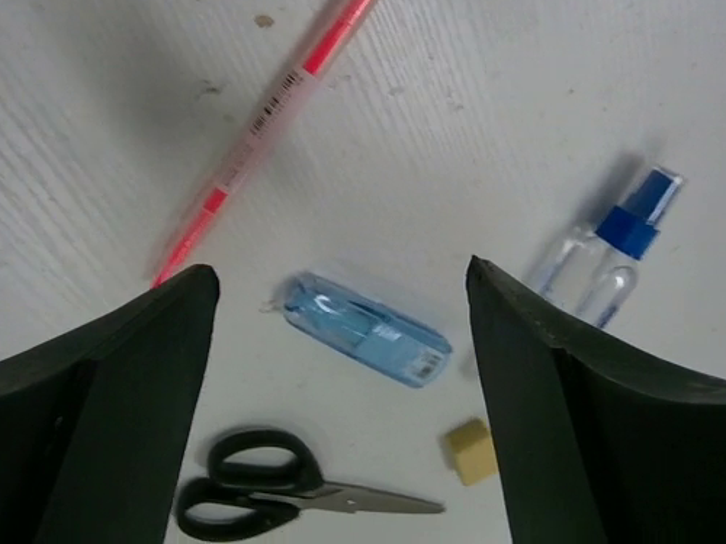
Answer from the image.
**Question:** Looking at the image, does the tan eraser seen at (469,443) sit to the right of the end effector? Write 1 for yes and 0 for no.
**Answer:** 1

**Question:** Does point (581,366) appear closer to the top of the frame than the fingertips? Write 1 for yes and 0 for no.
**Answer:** 0.

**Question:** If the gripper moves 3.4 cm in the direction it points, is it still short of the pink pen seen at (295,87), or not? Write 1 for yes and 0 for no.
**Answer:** 1

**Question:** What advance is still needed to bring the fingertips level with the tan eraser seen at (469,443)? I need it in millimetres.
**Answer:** 12 mm ahead.

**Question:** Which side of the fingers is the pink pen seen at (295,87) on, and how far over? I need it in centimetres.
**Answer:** It's 1.6 cm to the left.

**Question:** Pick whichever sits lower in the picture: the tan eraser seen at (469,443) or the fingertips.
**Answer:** In the picture, the tan eraser seen at (469,443) appears lower than the fingertips.

